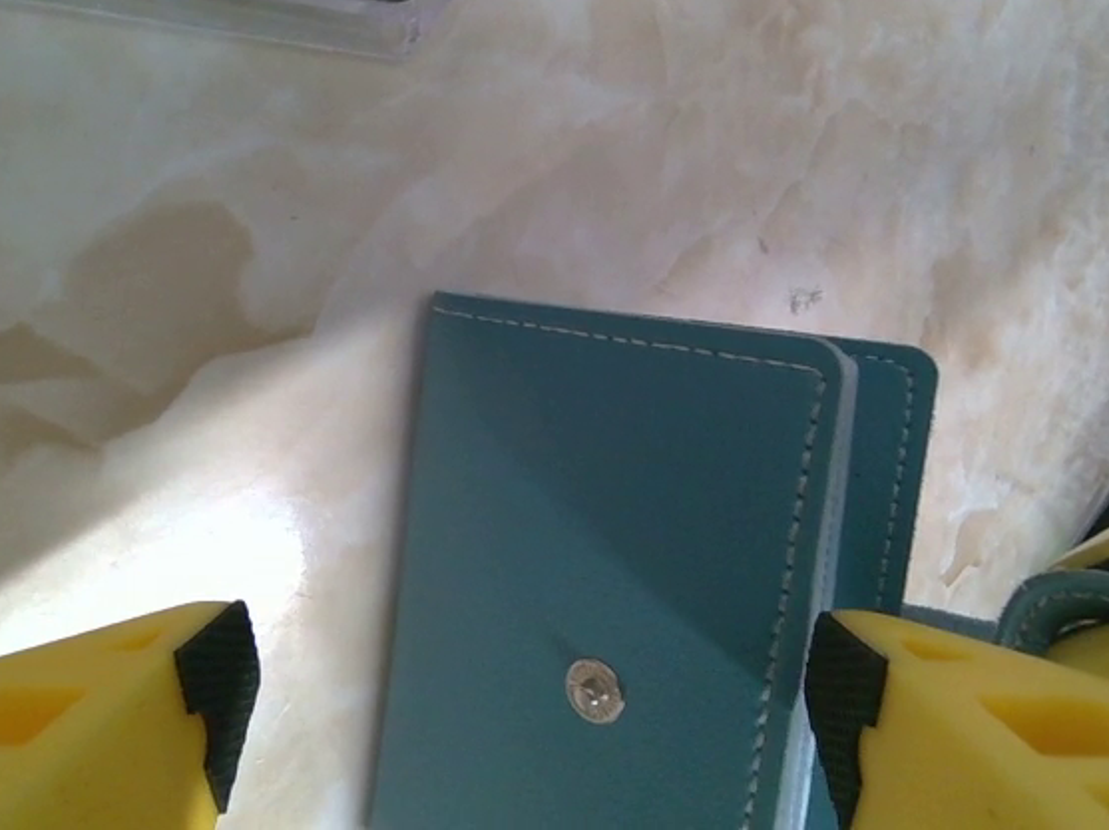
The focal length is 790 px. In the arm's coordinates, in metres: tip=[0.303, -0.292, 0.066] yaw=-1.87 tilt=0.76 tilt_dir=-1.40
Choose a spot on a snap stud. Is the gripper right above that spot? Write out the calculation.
Snap stud: at (594, 687)
Spot straight below the gripper: (337, 527)
Offset right in the image ≈ 0.020 m
Offset up in the image ≈ -0.017 m
Image right, in the arm's axes = (cos(yaw), sin(yaw)) = (cos(-1.87), sin(-1.87)) = (-0.295, -0.956)
Image up, in the arm's axes = (-sin(yaw), cos(yaw)) = (0.956, -0.295)
Move = offset right · image right + offset up · image up = 0.020 · (-0.295, -0.956) + (-0.017) · (0.956, -0.295) = (-0.022, -0.014) m
New position = tip + move = (0.303, -0.292) + (-0.022, -0.014) = (0.281, -0.306) m
Length of the move = √((-0.022)² + (-0.014)²) = 0.026 m
Lined up (within 0.02 m)? 0.026 ≥ 0.02, so no
